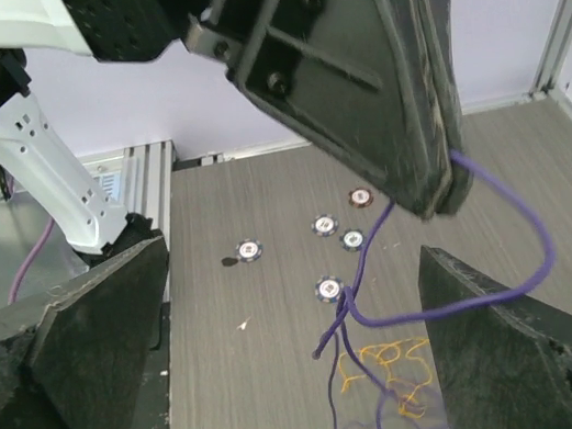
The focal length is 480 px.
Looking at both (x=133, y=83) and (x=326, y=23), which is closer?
(x=326, y=23)

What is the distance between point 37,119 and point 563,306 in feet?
2.13

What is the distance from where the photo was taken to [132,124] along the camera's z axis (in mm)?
862

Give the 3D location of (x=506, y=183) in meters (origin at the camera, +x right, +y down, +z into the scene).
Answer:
(0.347, -0.048, 0.733)

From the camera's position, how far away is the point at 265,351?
614mm

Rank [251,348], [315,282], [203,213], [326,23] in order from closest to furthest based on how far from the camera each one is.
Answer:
[326,23] < [251,348] < [315,282] < [203,213]

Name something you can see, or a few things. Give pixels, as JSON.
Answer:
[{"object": "purple cable", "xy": [447, 308]}]

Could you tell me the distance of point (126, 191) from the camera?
0.83m

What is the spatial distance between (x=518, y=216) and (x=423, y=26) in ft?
2.10

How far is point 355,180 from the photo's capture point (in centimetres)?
77.7

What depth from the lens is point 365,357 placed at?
23.32 inches

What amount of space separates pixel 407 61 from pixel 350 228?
601mm

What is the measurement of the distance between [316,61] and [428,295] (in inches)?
3.23

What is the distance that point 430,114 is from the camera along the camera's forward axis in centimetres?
12.1

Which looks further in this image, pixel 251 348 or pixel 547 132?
pixel 547 132

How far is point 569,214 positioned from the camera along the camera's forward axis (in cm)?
68.3

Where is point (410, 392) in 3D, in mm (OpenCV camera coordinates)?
(146, 209, 559)

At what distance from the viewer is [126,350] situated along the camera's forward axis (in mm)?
121
